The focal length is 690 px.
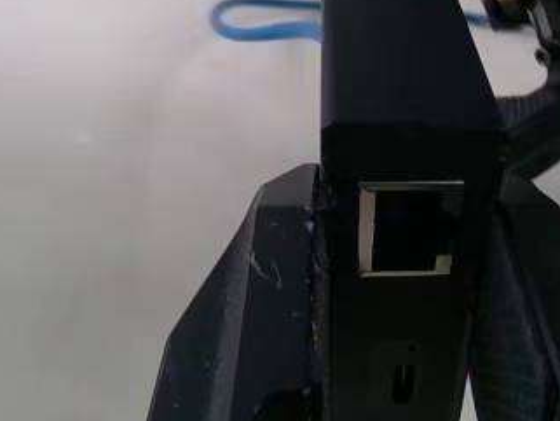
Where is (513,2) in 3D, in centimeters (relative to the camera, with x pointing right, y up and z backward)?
(5.4, 4.7, -15.0)

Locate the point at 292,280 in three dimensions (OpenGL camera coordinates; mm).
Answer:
(1, -7, -70)

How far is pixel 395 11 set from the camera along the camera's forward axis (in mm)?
94

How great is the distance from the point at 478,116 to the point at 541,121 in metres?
0.076

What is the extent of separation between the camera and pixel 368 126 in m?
0.074

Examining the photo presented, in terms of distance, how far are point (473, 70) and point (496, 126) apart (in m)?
0.012

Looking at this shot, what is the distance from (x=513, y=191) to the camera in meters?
0.083

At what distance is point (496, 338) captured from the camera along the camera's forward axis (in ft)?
0.251

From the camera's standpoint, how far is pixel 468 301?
0.084m

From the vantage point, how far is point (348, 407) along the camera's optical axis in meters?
0.094

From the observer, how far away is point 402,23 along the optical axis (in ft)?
0.299

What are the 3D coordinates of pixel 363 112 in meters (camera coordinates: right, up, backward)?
(0.009, 0.011, -0.075)

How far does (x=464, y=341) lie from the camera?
0.289 feet

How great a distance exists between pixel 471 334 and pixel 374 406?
0.057ft

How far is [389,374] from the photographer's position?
9.2 cm

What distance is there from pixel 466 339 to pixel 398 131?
3.1 centimetres
